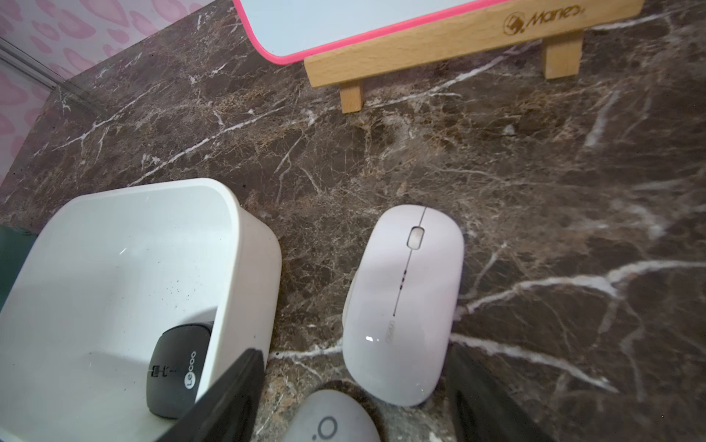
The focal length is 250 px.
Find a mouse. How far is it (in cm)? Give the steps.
Position in the image: (403, 292)
Edges: (348, 292), (453, 315)
Size in pixels = √((453 - 348)² + (315 - 292)²) = 107 px
True size ≈ 6.0 cm
Distance = focal length · true size / size in pixels = 250 · 6.0 / 107 = 14.0 cm
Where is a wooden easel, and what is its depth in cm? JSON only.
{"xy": [513, 22], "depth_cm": 13.9}
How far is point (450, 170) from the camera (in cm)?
18.3
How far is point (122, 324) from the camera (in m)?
0.250
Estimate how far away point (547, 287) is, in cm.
14.1
